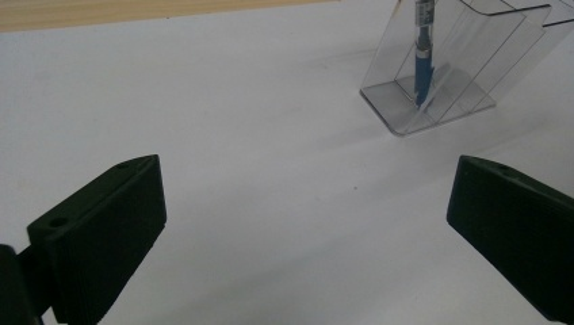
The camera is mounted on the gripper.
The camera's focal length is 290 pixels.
Work out whether the point at 509,270 or the pen at 423,61 is the more distant one.
Options: the pen at 423,61 | the point at 509,270

the pen at 423,61

For this photo, is the point at 29,20 or the point at 198,129 closer to the camera?
Options: the point at 29,20 | the point at 198,129

the point at 198,129

does the point at 386,88 sit closer to the lens than the point at 152,183 does
Options: Yes | No

No

Work out how much farther the point at 301,159 lies from the camera than the point at 145,186 does.
Options: 0.13 m | 0.06 m

0.13 m

How far do you reckon the pen at 423,61 is from the point at 29,20?
Options: 0.36 m | 0.11 m | 0.65 m | 0.20 m

0.36 m

